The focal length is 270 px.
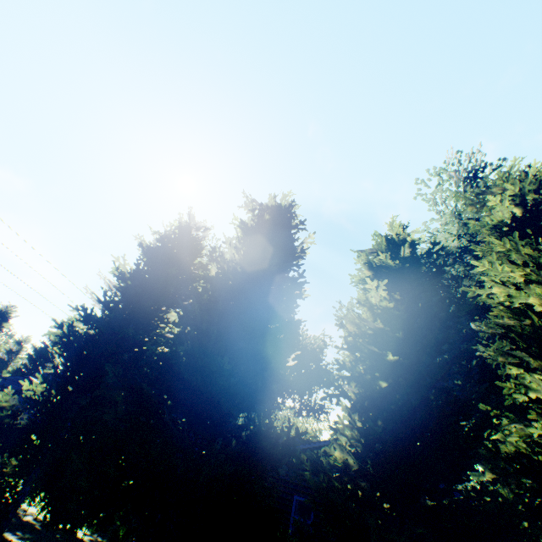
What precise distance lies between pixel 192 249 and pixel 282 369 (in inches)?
268

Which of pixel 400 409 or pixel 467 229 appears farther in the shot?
pixel 467 229

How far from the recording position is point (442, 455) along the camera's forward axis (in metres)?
5.76

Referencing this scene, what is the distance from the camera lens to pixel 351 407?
7098mm

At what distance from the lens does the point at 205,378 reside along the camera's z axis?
749 cm

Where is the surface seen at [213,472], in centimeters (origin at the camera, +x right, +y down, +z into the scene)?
(-144, 509, 682)

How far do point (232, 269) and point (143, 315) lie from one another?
4.05m

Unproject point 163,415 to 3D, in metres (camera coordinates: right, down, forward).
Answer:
(-3.23, 4.32, 8.12)

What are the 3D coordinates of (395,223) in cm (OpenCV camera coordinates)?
(489, -184, 1061)

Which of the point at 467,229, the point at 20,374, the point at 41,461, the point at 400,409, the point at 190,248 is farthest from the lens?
the point at 20,374

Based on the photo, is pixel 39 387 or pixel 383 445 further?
pixel 39 387

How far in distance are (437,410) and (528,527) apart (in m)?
1.93

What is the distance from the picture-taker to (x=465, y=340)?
15.4m

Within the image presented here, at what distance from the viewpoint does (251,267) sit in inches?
396

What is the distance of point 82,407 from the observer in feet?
27.6

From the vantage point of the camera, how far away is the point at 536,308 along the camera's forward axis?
7508mm

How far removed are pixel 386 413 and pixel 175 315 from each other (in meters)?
9.18

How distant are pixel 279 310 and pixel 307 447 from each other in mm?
9574

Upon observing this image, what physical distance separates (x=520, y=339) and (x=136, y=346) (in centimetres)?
1279

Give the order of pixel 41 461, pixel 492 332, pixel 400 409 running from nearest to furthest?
pixel 400 409 → pixel 41 461 → pixel 492 332

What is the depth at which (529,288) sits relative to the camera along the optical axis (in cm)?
775

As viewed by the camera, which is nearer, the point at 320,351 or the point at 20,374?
the point at 320,351

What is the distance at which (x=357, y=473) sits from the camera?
21.7 ft
